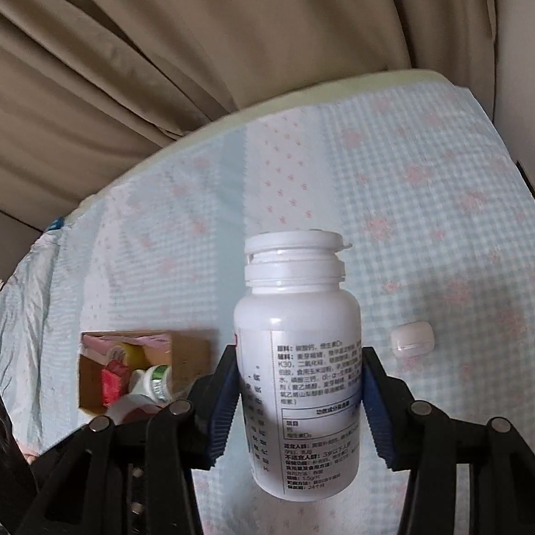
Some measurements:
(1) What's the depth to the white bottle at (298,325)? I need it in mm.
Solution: Around 85mm
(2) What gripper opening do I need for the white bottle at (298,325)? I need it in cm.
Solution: Around 4.3cm
